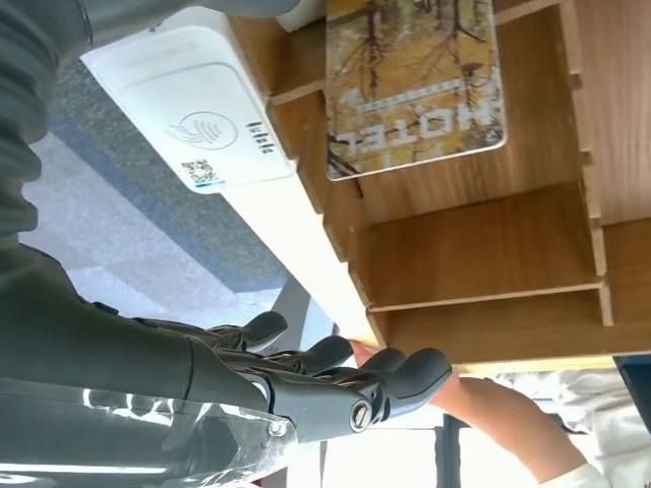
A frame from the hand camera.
What's the distance to point (x=170, y=288) from the camera position? Answer in a sentence. The camera is 197.9 cm from point (x=170, y=288).
If you measured straight from point (x=117, y=266) to the tray at (x=532, y=244) with a ruler, what would you get? Answer in a sentence. They're about 194.2 cm apart.
Out of the tray at (x=532, y=244) and point (x=117, y=266), which one is the farther away? Answer in a sentence. My answer is point (x=117, y=266).
Relative to point (x=392, y=214), how far back does point (x=91, y=106) sit? Answer in a sentence. It's 97.8 cm farther away.
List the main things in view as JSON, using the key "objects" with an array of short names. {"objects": ["black robotic hand", "wooden compartment organizer", "card with a picture of trees", "white device with a QR code", "person's arm", "grey carpeted floor"]}
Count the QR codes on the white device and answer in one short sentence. There is one QR code on the white device.
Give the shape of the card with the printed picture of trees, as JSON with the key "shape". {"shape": "rectangle with rounded corners"}
